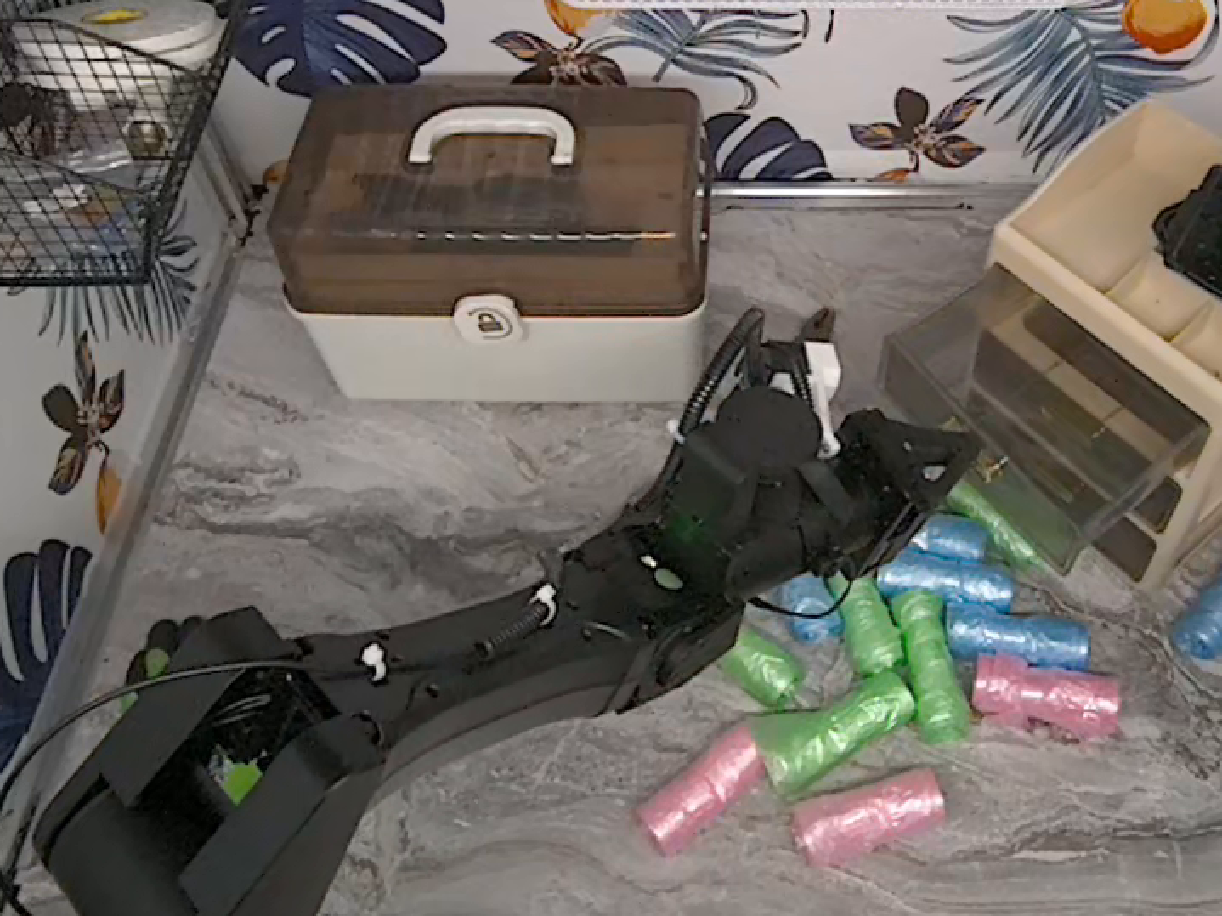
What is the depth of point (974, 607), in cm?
93.2
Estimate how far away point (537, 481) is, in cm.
103.9
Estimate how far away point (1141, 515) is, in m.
0.917
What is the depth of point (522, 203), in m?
1.103
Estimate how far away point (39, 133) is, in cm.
96.7
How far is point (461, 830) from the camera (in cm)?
86.4
